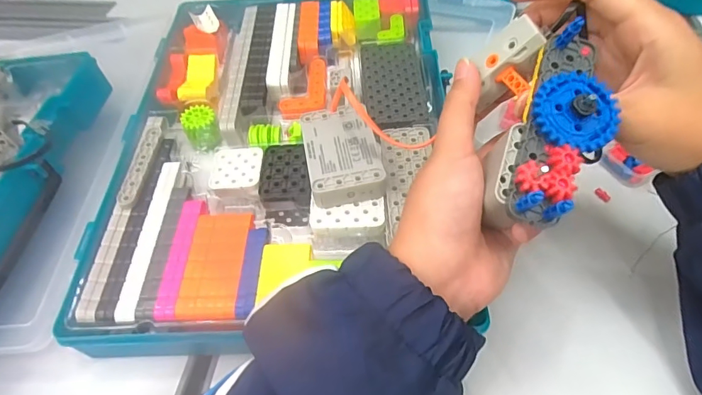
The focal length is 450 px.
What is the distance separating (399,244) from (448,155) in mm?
53

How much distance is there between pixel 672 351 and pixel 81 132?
18.57 inches

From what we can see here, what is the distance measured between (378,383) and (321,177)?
146 mm

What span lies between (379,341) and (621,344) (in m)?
0.18

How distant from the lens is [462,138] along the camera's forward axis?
23.6cm

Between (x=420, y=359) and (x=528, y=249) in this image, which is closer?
(x=420, y=359)

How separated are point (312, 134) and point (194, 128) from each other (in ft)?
0.36

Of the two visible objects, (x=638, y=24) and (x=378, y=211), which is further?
(x=378, y=211)

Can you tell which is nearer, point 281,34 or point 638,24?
point 638,24

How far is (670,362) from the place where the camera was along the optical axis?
10.75 inches

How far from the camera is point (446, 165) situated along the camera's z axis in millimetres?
231

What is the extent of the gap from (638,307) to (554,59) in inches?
7.16

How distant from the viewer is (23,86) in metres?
0.40

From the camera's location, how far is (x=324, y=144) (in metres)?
0.31

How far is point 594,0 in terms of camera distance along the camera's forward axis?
0.764ft

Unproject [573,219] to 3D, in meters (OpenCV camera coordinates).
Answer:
(0.171, 0.017, 0.344)

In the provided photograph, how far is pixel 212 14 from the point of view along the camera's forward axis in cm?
45.8

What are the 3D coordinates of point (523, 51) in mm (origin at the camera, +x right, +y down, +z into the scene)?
(93, -79, 242)

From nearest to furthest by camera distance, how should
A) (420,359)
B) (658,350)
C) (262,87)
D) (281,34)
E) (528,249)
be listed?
(420,359) → (658,350) → (528,249) → (262,87) → (281,34)

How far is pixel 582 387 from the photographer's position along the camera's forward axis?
0.896 ft

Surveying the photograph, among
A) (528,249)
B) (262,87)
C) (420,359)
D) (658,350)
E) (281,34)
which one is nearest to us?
(420,359)

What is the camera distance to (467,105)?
0.24 metres

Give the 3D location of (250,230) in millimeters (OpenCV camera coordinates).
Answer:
(-67, 22, 300)
